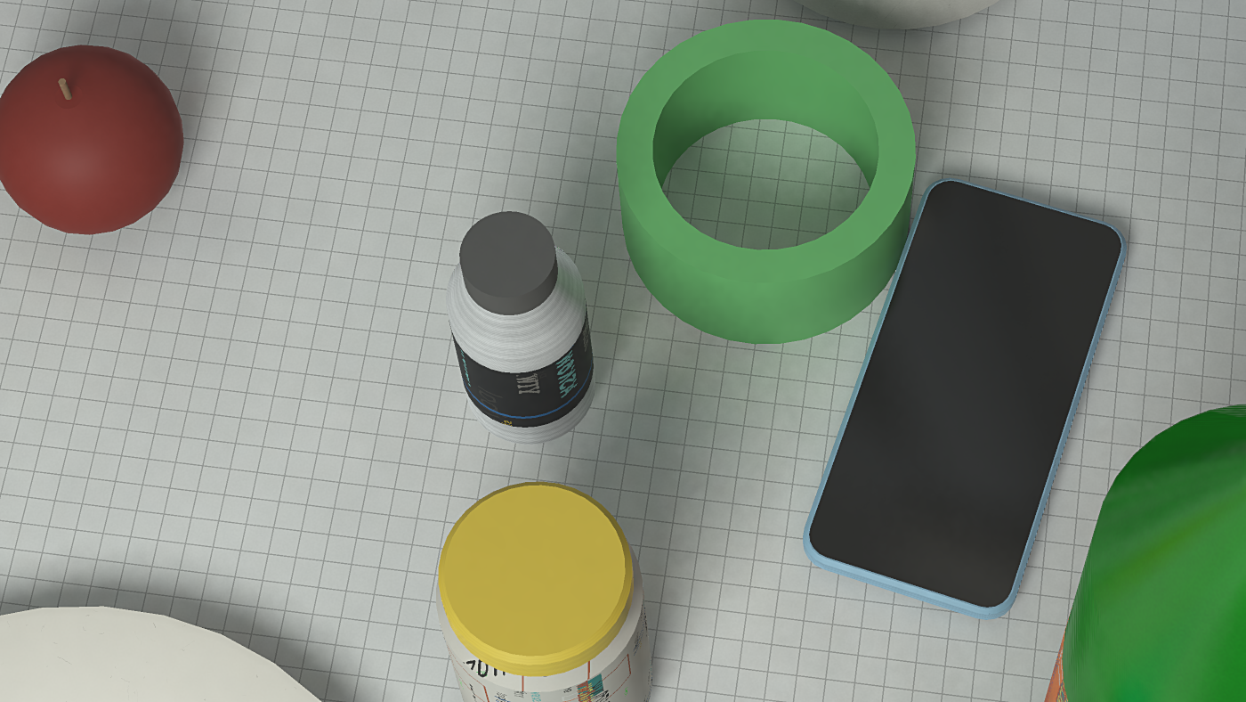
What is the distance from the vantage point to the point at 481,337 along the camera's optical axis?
918mm

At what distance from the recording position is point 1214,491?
671 millimetres

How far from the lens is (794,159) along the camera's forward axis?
102.5 cm

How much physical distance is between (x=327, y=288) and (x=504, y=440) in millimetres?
86

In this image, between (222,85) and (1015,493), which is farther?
(222,85)

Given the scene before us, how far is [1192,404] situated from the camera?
0.980 metres

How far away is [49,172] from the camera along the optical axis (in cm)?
97.7

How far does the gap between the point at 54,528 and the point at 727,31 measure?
0.284m

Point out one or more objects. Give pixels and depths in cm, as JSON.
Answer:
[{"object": "phone", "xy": [966, 398], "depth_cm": 97.5}, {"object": "jar", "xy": [543, 600], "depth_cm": 84.7}]

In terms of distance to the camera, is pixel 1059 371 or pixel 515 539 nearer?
pixel 515 539

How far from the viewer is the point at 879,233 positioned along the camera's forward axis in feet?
3.143

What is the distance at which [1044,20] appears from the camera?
104.4 cm

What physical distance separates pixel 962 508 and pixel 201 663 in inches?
10.02

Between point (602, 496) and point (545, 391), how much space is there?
49mm

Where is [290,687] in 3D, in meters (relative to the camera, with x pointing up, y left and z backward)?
(-0.108, 0.107, -0.934)

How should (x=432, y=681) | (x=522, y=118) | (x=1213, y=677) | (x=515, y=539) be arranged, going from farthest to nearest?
(x=522, y=118) > (x=432, y=681) > (x=515, y=539) > (x=1213, y=677)

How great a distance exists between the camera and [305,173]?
40.61 inches

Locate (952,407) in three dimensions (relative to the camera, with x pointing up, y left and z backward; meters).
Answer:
(-0.019, -0.111, -0.974)
